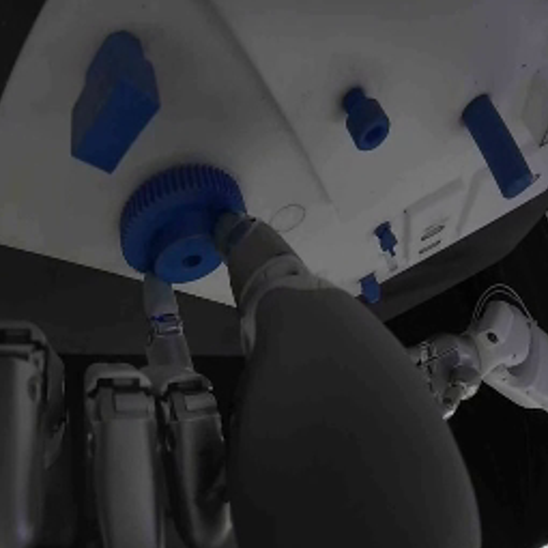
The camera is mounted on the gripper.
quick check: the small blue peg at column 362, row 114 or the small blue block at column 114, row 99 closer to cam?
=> I'd say the small blue block.
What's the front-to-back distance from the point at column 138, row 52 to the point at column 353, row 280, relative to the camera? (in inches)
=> 10.2 inches more distance.
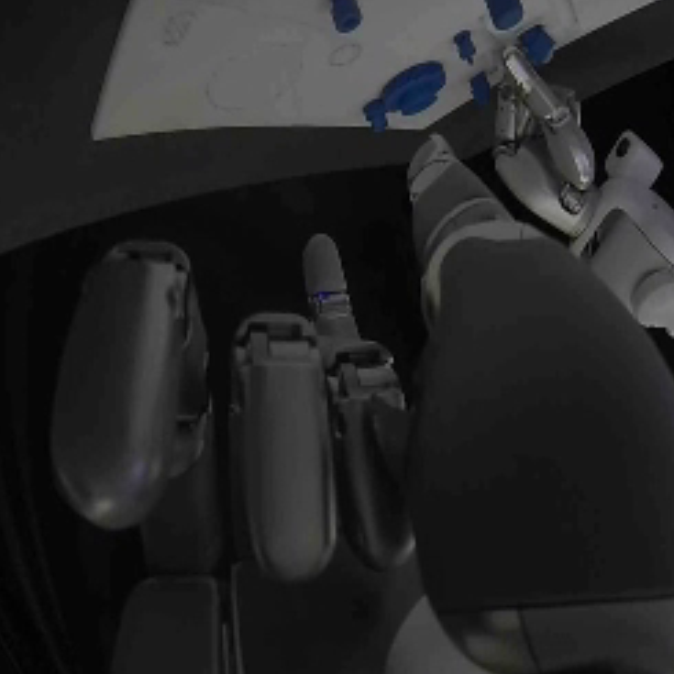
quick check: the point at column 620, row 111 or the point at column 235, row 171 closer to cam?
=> I'd say the point at column 235, row 171.
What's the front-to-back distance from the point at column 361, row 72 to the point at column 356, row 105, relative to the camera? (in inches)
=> 2.2 inches more distance.
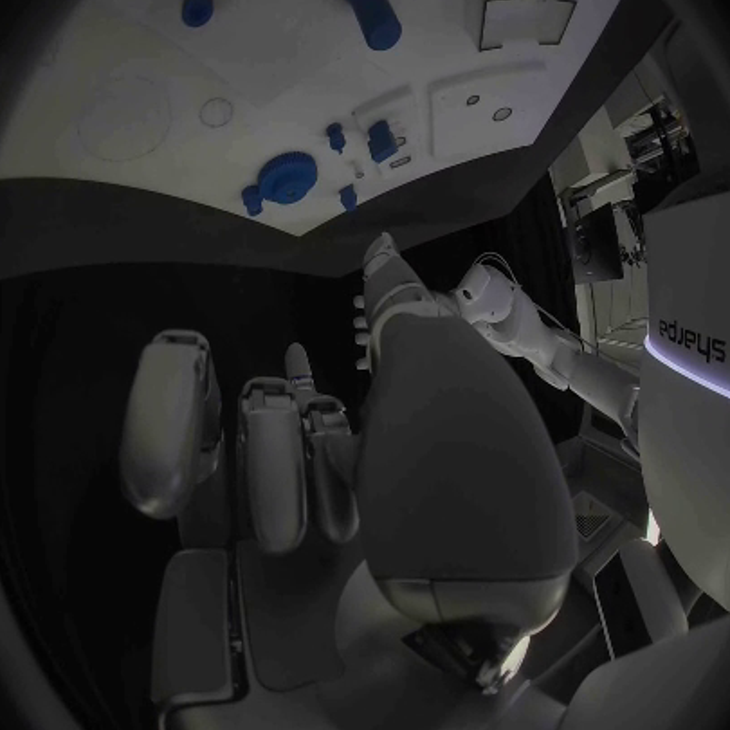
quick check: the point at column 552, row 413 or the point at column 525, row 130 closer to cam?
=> I'd say the point at column 525, row 130.
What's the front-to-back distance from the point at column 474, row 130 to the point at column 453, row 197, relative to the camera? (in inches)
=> 8.0 inches more distance.
